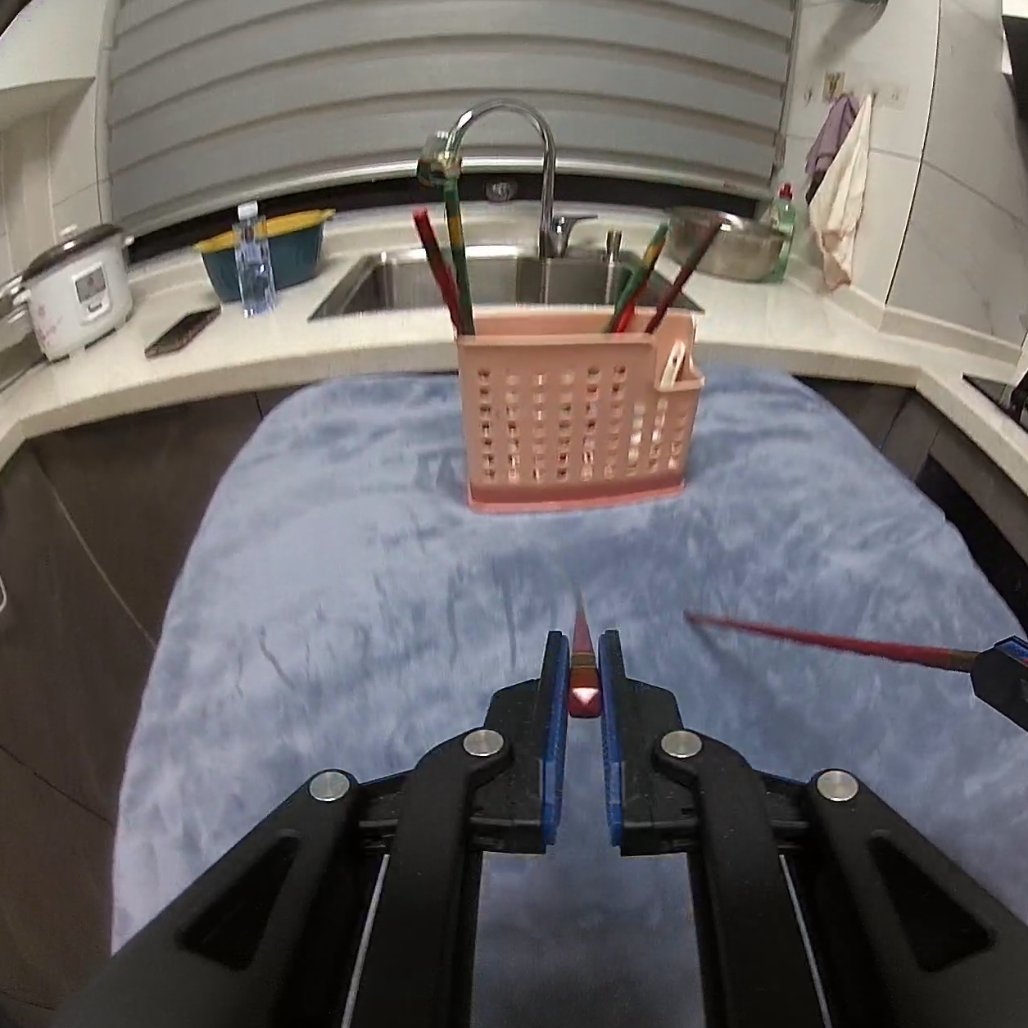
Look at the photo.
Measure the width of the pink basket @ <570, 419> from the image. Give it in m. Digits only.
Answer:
0.178
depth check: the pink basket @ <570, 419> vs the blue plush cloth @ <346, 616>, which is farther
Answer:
pink basket
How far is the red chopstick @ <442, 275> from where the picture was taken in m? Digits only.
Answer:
0.274
